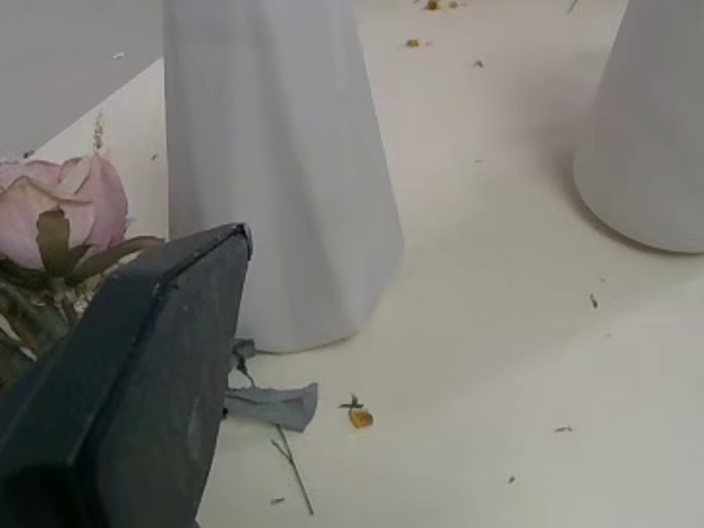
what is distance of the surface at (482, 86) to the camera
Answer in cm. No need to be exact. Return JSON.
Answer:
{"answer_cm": 37}
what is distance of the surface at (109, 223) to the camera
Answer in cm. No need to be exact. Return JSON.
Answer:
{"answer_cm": 25}
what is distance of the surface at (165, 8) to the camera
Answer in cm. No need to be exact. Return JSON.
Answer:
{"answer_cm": 21}
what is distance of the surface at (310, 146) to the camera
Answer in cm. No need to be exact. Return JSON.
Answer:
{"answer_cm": 23}
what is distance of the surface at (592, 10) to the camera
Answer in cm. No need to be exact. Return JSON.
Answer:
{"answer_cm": 42}
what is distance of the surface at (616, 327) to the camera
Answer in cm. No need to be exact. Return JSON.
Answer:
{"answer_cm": 27}
